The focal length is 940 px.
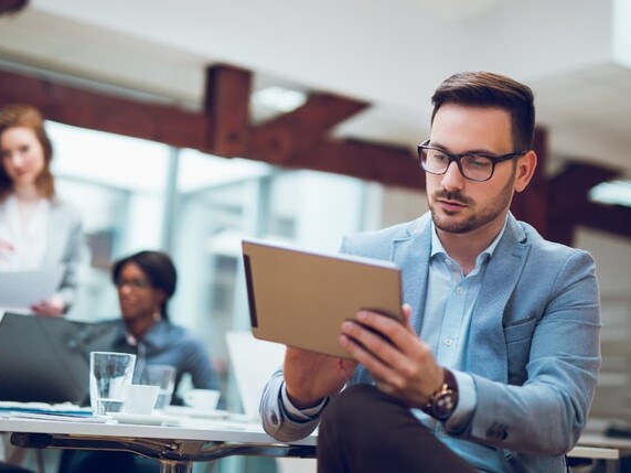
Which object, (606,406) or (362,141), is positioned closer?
(362,141)

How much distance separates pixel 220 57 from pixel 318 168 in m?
1.01

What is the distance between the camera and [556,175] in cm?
676

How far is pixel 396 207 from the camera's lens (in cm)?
717

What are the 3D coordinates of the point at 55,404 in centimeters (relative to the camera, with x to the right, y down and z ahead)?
(-62, 40, 225)

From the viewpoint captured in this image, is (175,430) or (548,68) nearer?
(175,430)

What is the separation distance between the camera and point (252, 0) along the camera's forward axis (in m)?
5.05

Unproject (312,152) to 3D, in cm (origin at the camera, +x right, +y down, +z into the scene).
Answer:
(-2, -50, 561)

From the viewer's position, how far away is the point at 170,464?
1678mm

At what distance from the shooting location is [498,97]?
164 centimetres

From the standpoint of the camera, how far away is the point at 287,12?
5.17 meters

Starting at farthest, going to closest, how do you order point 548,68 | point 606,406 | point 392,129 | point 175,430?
point 606,406
point 392,129
point 548,68
point 175,430

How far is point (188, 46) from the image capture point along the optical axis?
190 inches

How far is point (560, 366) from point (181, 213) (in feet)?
16.9

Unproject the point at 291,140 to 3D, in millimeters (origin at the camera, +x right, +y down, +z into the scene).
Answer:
(-138, -557, 5443)

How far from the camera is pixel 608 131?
632cm

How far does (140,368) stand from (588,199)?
5.04m

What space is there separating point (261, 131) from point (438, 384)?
13.3 ft

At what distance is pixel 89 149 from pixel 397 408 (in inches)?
200

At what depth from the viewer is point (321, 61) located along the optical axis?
17.4 feet

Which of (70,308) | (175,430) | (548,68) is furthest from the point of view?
(548,68)

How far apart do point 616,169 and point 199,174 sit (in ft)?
10.0
